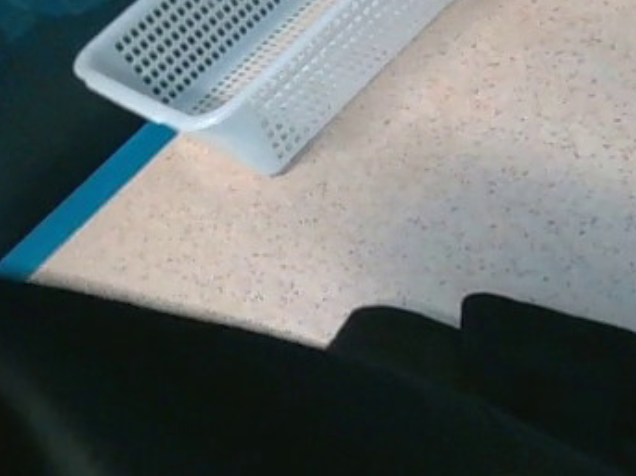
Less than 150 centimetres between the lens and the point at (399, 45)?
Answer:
yes
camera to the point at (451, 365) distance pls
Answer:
41.7 centimetres
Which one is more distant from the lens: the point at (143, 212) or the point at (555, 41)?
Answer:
the point at (143, 212)
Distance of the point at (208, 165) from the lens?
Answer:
68.2 centimetres
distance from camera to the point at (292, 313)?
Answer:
51.9 centimetres
